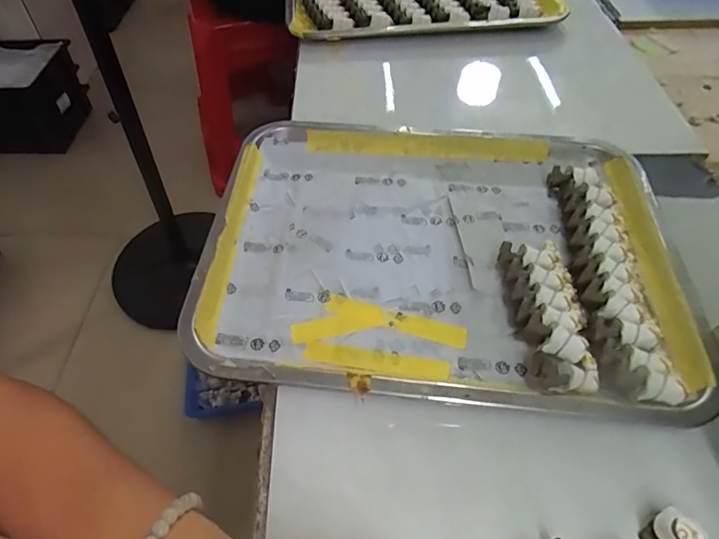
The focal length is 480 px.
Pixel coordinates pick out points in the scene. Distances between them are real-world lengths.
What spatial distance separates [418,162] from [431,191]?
0.127 feet

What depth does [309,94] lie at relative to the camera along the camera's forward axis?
0.61m

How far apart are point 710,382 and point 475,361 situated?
0.454 ft

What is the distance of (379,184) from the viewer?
0.43 metres

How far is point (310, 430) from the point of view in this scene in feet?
1.00

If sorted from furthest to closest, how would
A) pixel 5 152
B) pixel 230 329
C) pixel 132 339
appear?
1. pixel 5 152
2. pixel 132 339
3. pixel 230 329

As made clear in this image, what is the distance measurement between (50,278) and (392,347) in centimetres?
131.9

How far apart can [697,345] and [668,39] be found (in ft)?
1.57

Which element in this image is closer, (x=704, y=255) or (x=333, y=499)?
(x=333, y=499)

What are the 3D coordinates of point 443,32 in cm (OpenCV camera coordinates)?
(10.2, -29.0, 58.2)

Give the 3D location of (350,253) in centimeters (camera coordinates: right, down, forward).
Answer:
(-0.8, -1.3, 38.4)

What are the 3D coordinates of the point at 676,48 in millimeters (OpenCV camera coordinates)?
(392, -276, 612)

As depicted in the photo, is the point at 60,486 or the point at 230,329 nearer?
the point at 60,486

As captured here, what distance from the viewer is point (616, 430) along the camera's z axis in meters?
0.31

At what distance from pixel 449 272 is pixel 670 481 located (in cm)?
18.2

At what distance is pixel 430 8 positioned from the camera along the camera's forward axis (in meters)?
0.60

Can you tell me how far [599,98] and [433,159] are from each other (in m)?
0.20

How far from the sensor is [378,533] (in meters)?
0.28

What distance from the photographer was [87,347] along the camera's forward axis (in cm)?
117.0

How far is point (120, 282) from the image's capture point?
129.3 centimetres

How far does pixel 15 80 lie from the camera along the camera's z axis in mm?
1523

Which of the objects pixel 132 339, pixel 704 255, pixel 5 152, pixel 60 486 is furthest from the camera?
pixel 5 152

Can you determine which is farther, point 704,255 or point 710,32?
point 710,32
